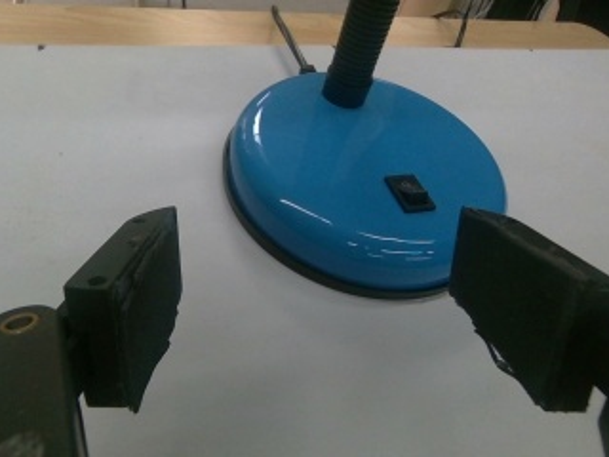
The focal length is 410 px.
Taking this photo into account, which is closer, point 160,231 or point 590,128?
point 160,231

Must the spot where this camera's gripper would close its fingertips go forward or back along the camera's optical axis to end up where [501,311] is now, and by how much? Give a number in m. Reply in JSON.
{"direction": "back", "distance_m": 0.024}

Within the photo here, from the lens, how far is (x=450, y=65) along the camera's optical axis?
33.4 centimetres

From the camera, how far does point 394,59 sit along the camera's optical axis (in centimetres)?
32.2

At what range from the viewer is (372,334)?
0.546 feet

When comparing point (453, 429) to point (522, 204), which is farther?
point (522, 204)

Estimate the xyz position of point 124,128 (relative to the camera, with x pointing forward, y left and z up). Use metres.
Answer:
(0.212, 0.095, 0.053)

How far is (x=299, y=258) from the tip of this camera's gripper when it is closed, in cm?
6.3

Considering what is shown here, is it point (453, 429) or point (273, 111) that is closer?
point (453, 429)

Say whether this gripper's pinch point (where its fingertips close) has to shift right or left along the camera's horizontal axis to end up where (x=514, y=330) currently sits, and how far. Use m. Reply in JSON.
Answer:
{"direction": "right", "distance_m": 0.039}

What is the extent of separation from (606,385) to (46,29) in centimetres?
36.3

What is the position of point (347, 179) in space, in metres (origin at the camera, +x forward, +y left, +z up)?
(0.184, -0.018, 0.021)

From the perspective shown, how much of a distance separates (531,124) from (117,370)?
319 millimetres

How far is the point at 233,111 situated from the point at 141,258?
183 mm

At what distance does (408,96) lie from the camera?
23.8 centimetres

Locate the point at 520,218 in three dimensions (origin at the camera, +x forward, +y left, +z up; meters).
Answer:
(0.233, -0.117, 0.006)

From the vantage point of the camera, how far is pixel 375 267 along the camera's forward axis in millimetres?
168

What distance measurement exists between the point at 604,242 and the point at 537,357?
20.0 centimetres

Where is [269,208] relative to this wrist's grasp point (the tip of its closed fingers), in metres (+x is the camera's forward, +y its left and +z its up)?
(0.060, 0.016, 0.010)

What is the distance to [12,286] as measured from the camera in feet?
0.472

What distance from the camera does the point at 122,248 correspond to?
0.245 feet

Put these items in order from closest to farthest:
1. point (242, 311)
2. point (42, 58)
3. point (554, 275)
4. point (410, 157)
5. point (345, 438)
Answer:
point (554, 275), point (345, 438), point (242, 311), point (410, 157), point (42, 58)

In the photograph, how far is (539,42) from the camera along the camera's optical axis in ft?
1.479

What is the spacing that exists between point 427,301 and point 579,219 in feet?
0.411

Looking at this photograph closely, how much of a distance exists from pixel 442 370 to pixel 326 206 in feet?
0.256

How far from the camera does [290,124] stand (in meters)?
0.201

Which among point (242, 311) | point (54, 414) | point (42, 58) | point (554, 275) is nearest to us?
point (54, 414)
